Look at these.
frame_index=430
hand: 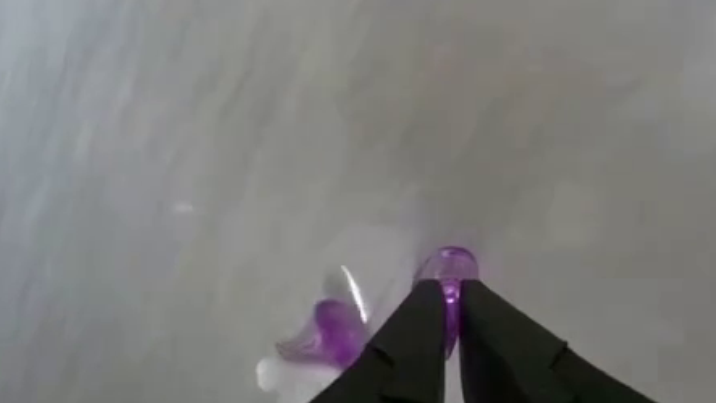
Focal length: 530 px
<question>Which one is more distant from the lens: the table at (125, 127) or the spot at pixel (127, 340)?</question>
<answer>the spot at pixel (127, 340)</answer>
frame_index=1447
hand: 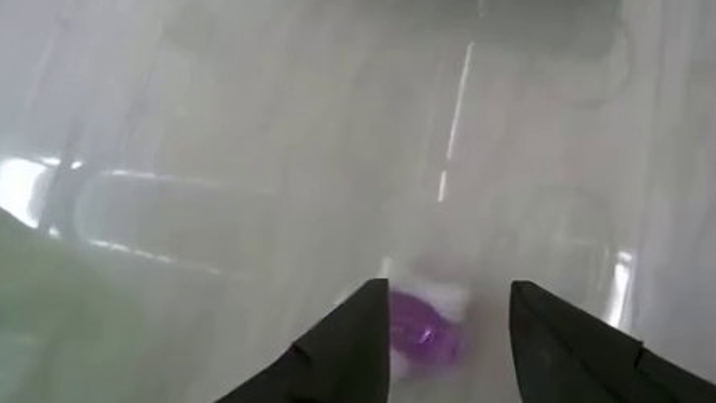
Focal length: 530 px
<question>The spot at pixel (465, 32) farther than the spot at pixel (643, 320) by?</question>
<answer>3.2 cm</answer>
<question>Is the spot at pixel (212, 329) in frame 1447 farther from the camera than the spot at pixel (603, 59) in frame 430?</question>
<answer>yes</answer>
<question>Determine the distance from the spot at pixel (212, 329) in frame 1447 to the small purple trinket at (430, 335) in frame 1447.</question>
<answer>6.1 cm</answer>
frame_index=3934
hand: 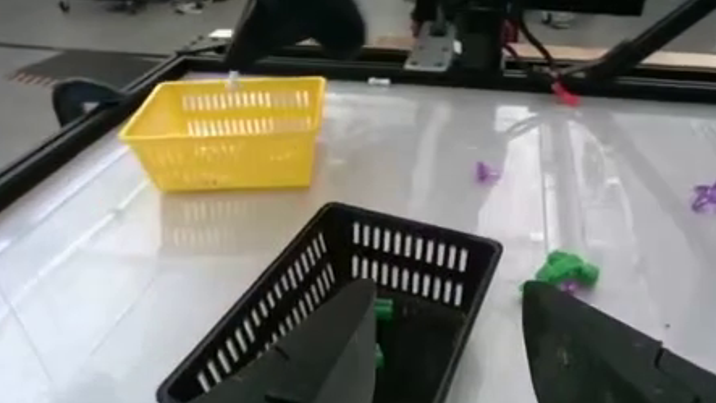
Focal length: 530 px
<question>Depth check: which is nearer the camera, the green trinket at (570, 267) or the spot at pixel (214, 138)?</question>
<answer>the green trinket at (570, 267)</answer>
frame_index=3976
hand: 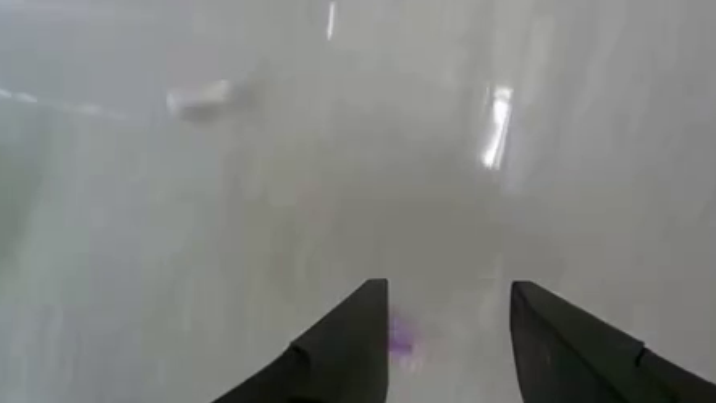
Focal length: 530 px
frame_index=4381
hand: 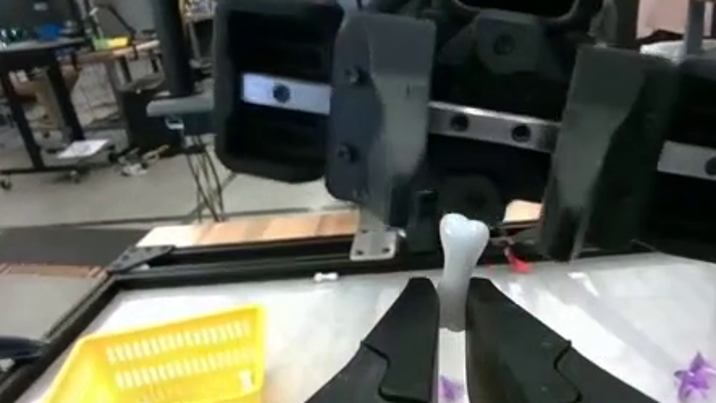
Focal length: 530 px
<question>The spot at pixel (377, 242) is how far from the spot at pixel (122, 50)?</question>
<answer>401.9 cm</answer>
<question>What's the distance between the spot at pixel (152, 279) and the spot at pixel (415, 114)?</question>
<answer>55.9 cm</answer>
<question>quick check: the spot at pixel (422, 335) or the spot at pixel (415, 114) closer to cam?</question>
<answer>the spot at pixel (422, 335)</answer>
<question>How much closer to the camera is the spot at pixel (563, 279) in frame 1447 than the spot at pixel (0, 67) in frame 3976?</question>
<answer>7.5 cm</answer>
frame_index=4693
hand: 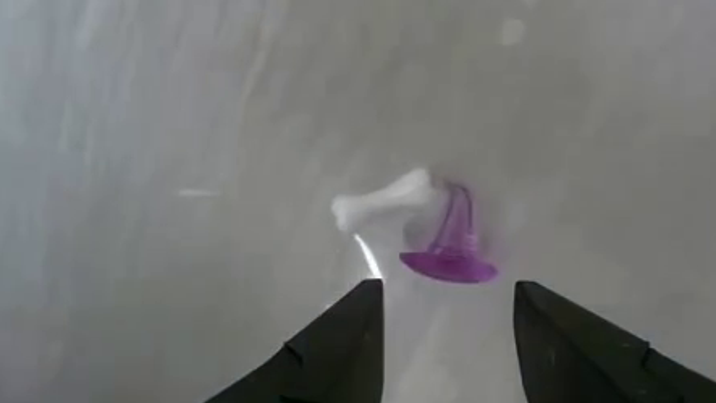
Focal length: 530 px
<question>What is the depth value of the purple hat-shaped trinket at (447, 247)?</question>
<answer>13.0 cm</answer>
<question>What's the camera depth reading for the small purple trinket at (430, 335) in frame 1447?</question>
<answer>12.8 cm</answer>
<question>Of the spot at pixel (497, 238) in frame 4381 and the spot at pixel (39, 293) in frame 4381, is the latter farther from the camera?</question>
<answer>yes</answer>
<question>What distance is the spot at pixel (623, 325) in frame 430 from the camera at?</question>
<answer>12.4 cm</answer>
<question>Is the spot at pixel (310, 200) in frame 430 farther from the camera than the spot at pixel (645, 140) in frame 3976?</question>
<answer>no</answer>
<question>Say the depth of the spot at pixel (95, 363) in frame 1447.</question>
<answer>15.5 cm</answer>
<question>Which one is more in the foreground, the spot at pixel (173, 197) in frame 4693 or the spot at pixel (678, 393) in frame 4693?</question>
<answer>the spot at pixel (678, 393) in frame 4693</answer>
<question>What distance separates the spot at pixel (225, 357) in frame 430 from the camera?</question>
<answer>14.0 cm</answer>
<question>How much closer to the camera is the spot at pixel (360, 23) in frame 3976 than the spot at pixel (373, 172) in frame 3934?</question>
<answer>27.1 cm</answer>
